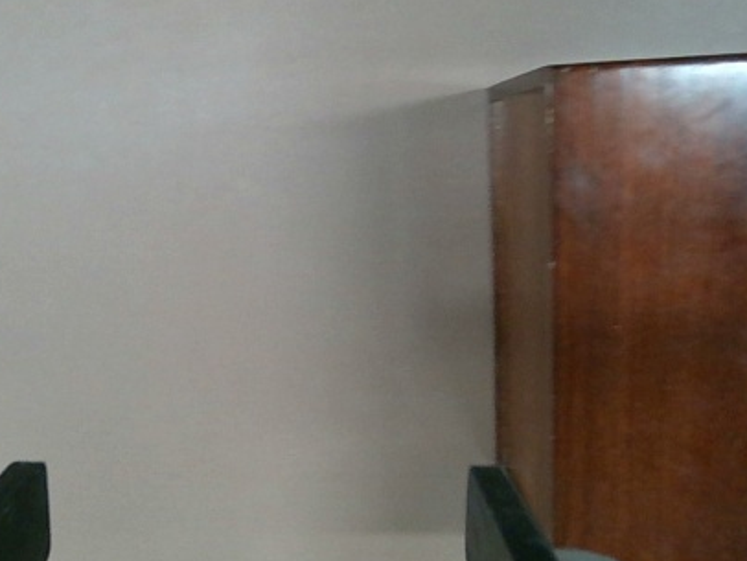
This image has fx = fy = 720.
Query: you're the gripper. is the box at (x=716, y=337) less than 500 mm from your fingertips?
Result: Yes.
